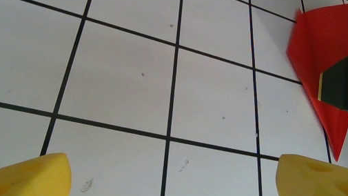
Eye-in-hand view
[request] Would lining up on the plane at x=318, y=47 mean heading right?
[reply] yes
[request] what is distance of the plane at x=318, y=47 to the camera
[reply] roughly 368 mm
